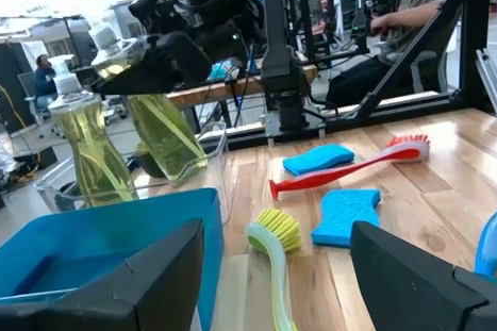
Q: To set a cup down right next to the blue sponge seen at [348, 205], which side of the image should it go on, left or right? Return JSON.
A: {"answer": "right"}
Q: To look directly at the blue sponge, should a person facing the camera head-on turn right or left? Return JSON.
A: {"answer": "left"}
